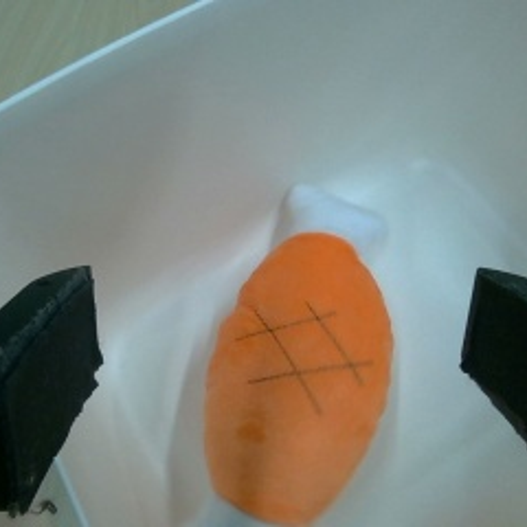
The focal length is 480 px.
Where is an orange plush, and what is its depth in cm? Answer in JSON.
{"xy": [299, 374], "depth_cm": 19.8}
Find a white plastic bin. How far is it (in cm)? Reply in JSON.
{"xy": [409, 104], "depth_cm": 24.2}
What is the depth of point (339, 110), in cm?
22.3
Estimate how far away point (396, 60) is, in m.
0.215
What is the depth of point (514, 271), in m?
0.254
